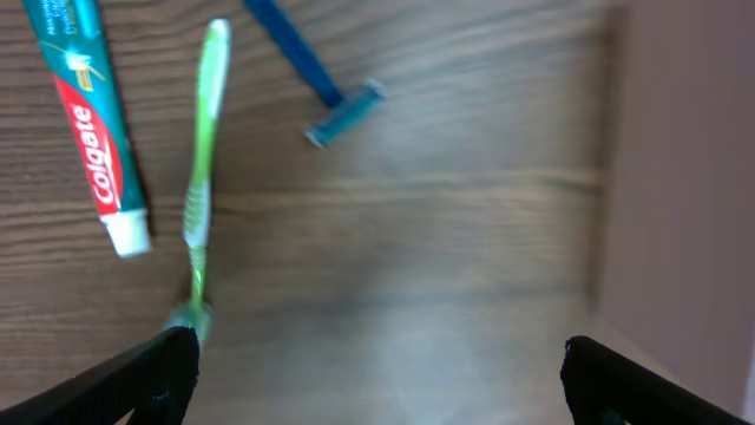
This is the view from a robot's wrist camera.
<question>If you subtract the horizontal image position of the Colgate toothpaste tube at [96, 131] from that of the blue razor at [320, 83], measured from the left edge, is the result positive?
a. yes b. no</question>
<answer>a</answer>
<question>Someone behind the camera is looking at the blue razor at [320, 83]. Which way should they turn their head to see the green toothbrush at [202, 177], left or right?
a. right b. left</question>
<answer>b</answer>
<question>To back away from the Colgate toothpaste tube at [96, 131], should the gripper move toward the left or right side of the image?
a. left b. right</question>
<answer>b</answer>
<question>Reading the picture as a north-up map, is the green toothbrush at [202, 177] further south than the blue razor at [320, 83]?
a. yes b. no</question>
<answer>a</answer>
